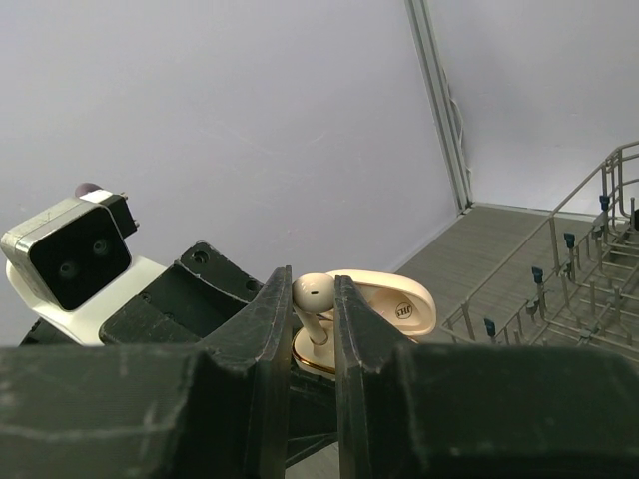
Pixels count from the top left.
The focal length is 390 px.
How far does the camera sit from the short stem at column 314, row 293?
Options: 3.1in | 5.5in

5.5in

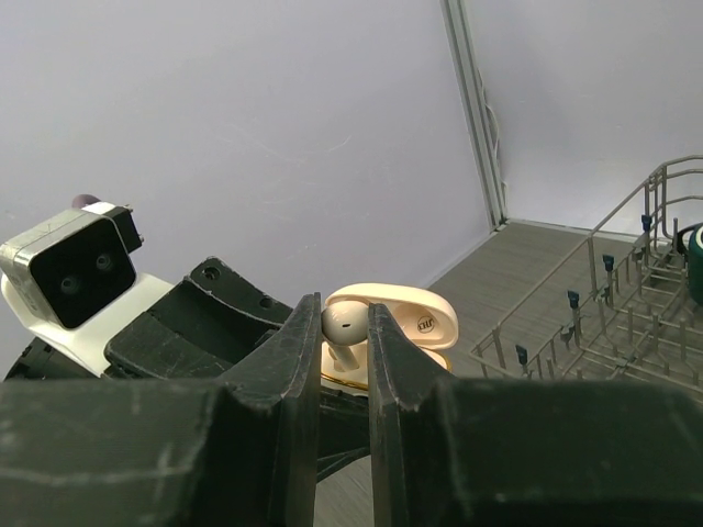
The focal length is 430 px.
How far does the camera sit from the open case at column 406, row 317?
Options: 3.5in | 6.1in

6.1in

